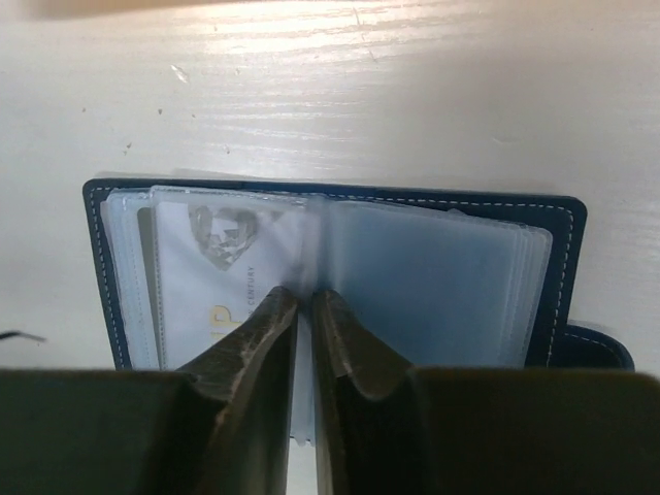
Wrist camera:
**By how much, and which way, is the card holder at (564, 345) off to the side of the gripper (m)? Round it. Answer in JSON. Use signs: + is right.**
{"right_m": 0.08}

